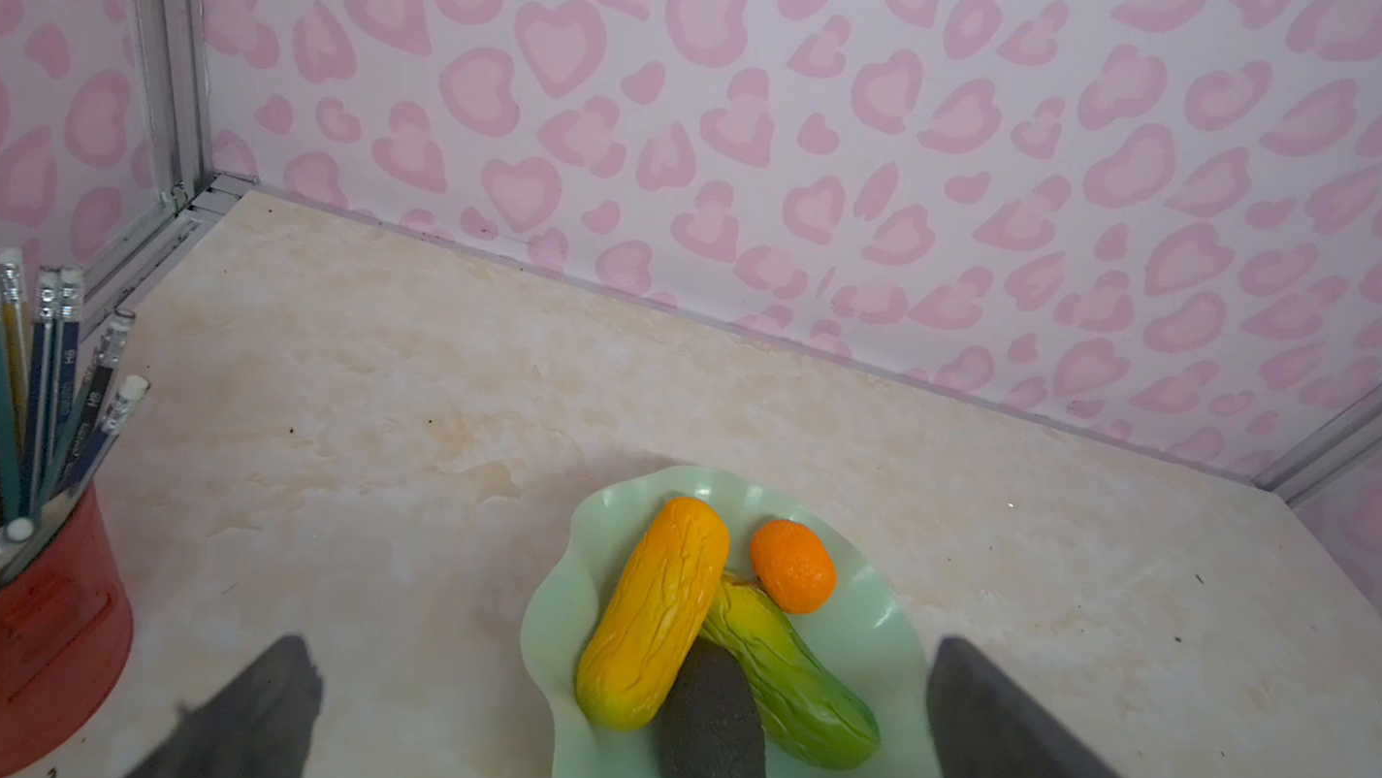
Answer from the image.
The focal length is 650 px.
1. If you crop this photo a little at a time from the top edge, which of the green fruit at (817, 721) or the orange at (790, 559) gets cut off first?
The orange
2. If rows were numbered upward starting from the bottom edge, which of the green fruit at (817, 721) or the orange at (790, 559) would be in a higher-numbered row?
The orange
